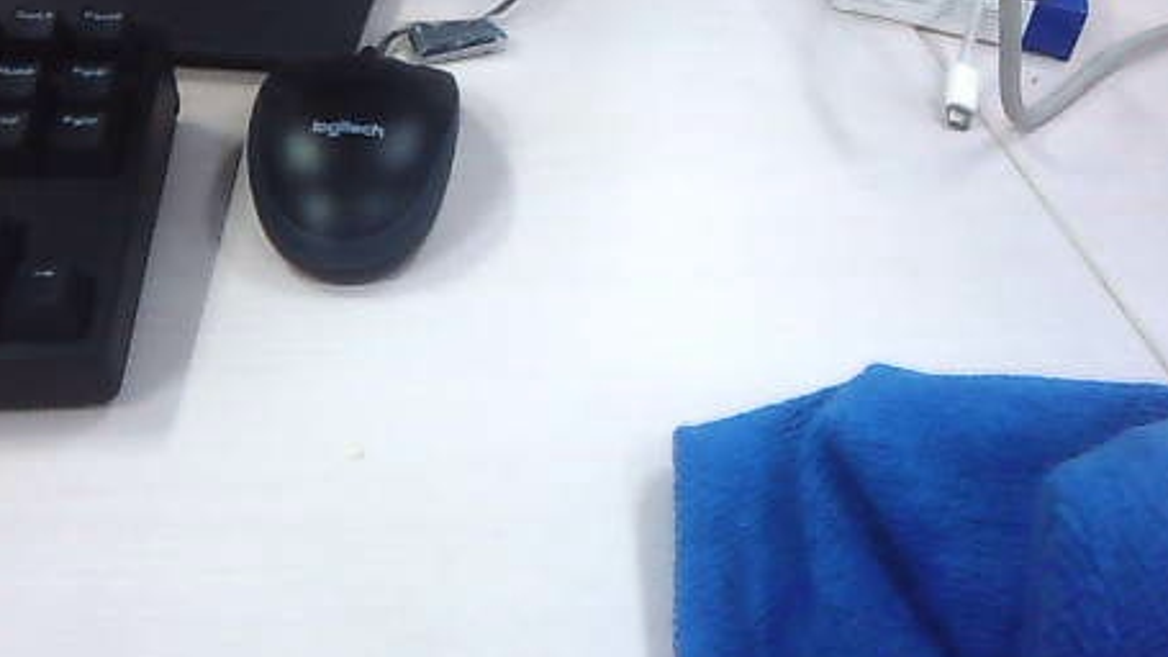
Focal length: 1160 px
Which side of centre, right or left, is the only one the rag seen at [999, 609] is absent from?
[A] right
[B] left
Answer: B
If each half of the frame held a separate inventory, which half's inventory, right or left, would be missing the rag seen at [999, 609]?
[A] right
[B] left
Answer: B
